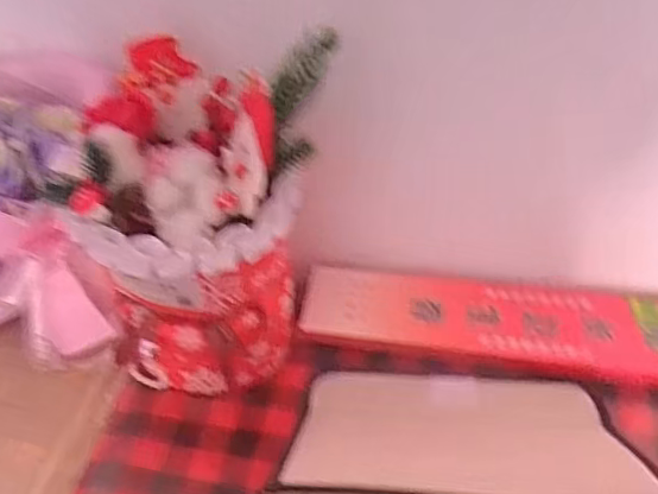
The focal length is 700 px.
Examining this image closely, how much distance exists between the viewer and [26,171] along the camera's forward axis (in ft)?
1.745

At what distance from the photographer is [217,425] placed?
583 mm

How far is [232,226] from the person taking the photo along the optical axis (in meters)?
0.469

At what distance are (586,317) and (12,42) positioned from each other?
0.560m

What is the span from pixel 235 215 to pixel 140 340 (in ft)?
0.509

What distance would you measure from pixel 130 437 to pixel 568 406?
36.3 cm

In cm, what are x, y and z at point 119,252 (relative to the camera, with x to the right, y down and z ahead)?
(-14.2, 0.4, 47.5)

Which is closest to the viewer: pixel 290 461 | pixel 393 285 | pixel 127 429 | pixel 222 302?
pixel 290 461

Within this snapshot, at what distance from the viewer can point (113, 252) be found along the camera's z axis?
47.7 centimetres

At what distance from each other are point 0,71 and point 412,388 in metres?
0.440

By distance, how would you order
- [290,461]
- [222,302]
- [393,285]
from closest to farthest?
[290,461] < [222,302] < [393,285]

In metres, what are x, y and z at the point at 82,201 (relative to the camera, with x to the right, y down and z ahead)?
(-0.156, -0.029, 0.442)

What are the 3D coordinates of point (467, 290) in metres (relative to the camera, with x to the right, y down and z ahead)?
(0.127, 0.040, 0.641)

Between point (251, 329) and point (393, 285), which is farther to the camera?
point (393, 285)

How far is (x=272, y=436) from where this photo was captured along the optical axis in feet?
1.886

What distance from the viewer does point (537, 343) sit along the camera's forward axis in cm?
61.0

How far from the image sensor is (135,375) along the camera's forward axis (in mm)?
614

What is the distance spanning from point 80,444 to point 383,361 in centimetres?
26.8

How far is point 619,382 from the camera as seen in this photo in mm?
591

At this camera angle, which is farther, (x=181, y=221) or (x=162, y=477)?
(x=162, y=477)

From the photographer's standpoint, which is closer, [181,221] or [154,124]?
[181,221]

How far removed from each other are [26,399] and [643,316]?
54.7 cm

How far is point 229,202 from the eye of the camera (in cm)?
47.1
